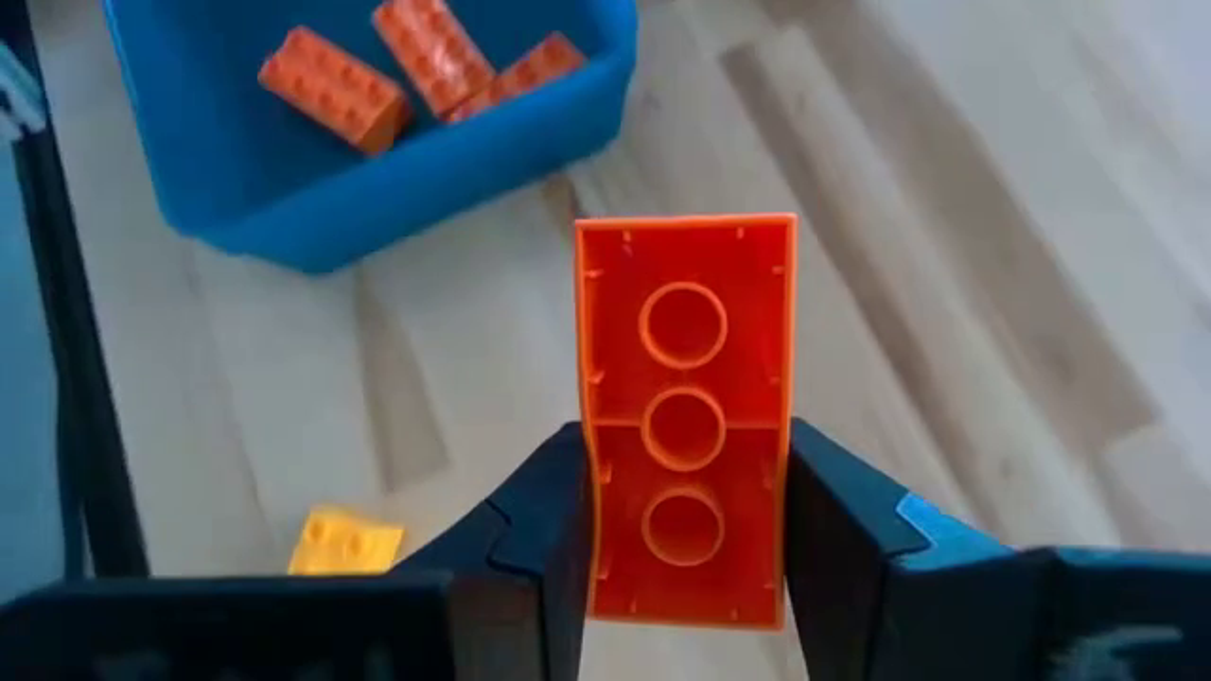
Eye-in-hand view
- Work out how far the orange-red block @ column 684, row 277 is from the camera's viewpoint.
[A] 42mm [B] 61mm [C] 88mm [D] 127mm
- C
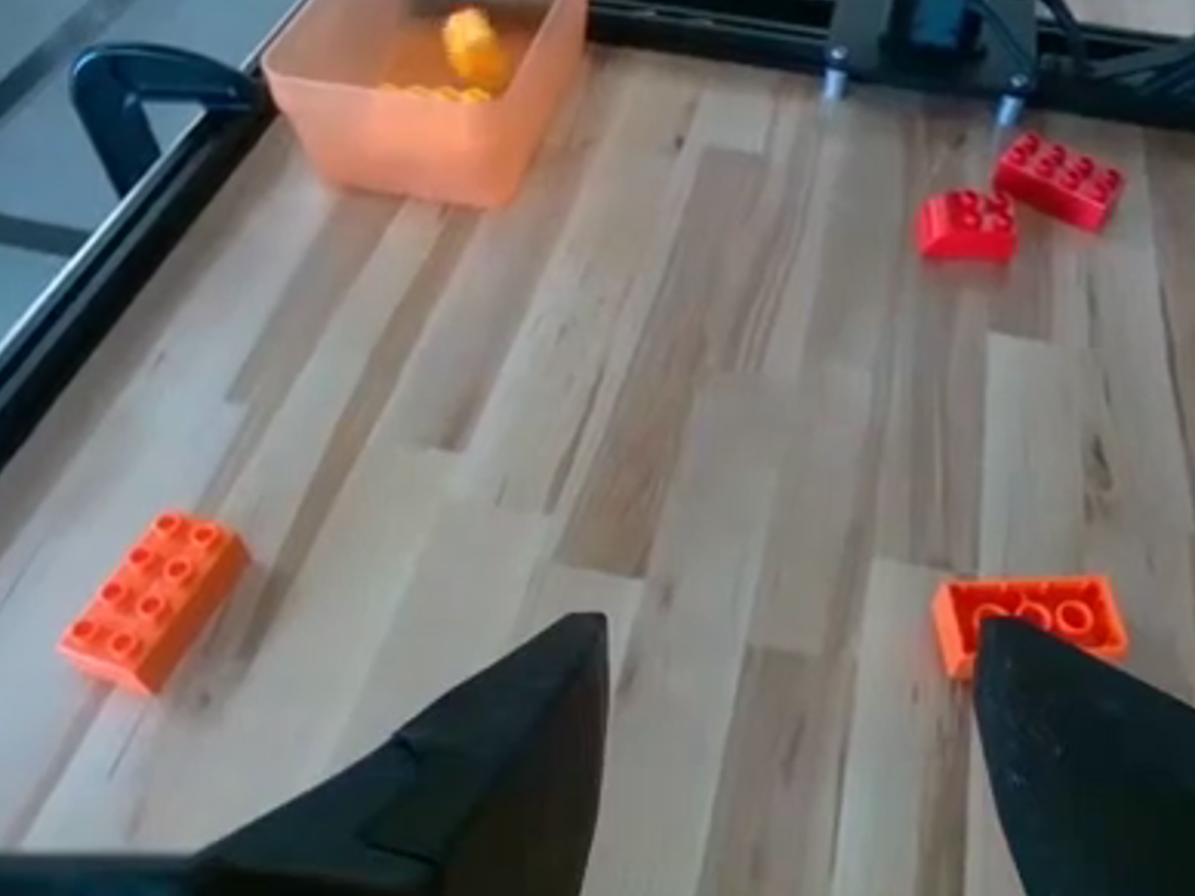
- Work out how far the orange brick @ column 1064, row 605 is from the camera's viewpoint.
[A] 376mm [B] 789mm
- A
